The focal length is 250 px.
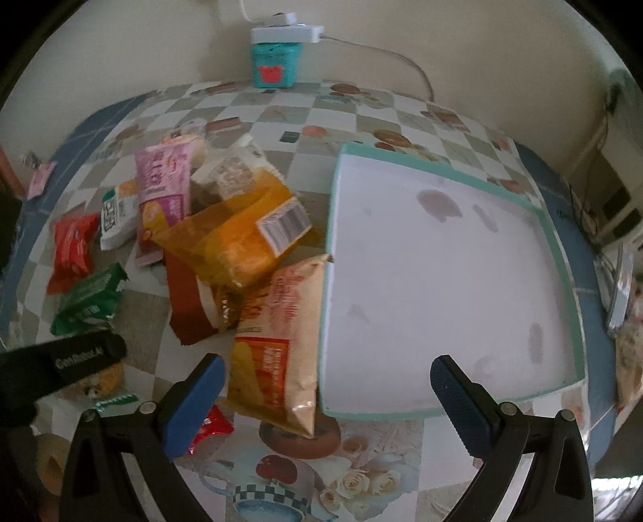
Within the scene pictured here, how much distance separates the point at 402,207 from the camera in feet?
0.73

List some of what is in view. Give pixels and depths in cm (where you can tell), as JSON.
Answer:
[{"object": "teal box", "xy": [275, 66]}, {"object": "plain cream wall", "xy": [121, 52]}, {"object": "checkered tablecloth", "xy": [277, 120], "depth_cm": 27.3}, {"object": "white cable", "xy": [416, 66]}, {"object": "teal-rimmed tray", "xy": [556, 248]}, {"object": "white power strip", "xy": [287, 33]}]

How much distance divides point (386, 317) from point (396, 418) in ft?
0.24

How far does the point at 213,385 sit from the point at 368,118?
0.37 meters

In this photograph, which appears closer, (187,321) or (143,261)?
(187,321)

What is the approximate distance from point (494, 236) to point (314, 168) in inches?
8.31

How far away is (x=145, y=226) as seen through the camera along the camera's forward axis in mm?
153

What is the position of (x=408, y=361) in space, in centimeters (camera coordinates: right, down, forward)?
(5.9, 5.6, 16.4)

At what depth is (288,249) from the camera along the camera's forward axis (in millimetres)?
149

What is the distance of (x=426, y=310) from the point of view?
0.18 m

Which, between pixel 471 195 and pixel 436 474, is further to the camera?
pixel 471 195

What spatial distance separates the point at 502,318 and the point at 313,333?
181mm

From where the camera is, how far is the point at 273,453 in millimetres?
130

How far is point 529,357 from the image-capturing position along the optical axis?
173mm

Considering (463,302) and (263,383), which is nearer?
(263,383)

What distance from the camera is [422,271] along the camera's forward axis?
195mm

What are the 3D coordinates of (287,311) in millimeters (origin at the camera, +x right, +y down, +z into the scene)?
(-19, 15, 125)

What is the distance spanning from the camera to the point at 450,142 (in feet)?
1.00
